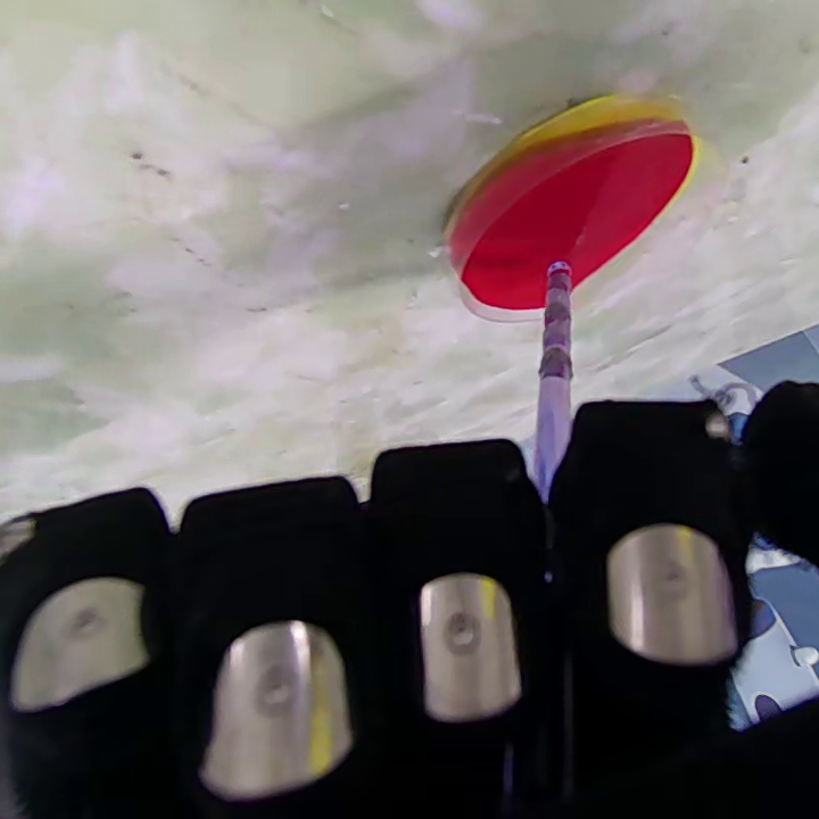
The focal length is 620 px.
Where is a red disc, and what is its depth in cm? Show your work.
Position in the image: (569, 206)
Edge pixels: (461, 277), (688, 134)
Span in the image = sqrt((688 - 461)^2 + (277 - 134)^2) = 268 px
True span ≈ 7.4 cm
Distance from the camera = focal length * true span / span in the image = 620 * 7.4 / 268 = 17.1 cm
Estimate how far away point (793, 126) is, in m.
0.20
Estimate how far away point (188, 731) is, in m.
0.07
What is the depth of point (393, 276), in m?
0.19
